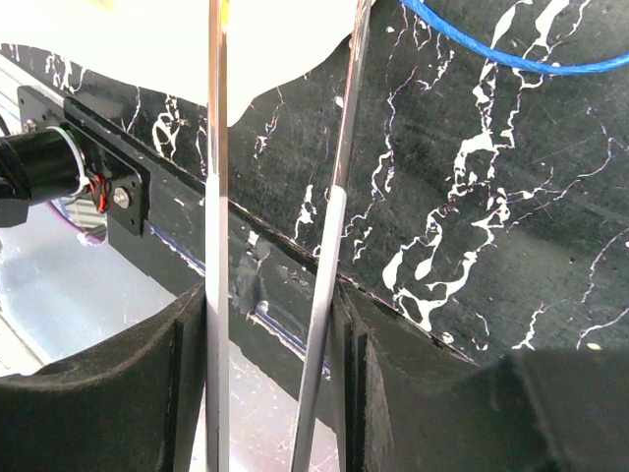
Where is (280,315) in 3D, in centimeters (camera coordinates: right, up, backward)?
(-2.6, -5.9, -31.8)

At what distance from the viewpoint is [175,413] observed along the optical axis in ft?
0.315

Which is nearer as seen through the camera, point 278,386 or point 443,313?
point 443,313

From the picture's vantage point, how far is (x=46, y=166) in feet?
1.141

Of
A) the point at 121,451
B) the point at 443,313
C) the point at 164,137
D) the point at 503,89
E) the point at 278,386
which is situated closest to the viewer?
the point at 121,451

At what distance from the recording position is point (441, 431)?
5.4 centimetres

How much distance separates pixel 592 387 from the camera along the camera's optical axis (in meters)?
0.034

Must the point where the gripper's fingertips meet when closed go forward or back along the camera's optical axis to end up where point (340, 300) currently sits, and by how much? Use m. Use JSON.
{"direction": "back", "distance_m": 0.024}

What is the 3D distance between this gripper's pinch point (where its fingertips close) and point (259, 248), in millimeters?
159

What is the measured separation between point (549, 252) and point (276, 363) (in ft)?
0.715

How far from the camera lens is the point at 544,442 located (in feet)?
0.114

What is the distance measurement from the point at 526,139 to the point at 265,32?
0.458ft

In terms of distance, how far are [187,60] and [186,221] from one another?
0.128 meters

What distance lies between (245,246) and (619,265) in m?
0.222

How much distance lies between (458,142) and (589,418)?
18.3cm

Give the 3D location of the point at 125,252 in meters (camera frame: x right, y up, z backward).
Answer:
(-0.189, -0.016, -0.415)

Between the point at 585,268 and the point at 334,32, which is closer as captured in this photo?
the point at 585,268

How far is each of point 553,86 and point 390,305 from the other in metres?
0.140

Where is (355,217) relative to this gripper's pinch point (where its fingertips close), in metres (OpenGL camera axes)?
(0.038, 0.029, -0.099)

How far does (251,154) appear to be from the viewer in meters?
0.275

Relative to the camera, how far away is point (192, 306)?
4.60 inches

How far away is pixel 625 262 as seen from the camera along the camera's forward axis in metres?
0.181

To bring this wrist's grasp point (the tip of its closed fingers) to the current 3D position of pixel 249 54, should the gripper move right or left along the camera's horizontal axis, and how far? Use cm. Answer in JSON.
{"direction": "left", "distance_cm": 2.1}

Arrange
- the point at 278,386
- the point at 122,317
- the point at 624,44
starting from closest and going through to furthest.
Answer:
the point at 624,44 → the point at 278,386 → the point at 122,317

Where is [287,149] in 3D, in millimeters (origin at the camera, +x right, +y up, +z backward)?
(-17, 52, -257)

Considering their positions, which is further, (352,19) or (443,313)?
(443,313)

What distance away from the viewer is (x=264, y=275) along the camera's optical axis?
0.312m
